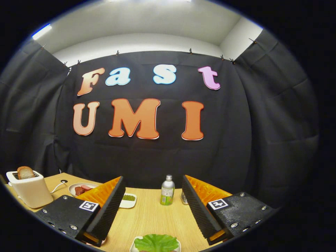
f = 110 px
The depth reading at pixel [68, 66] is 91.2 cm.
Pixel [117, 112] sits 79.7 cm from the camera.
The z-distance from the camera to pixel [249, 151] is 80.8 cm.
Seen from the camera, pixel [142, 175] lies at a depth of 71.9 cm.
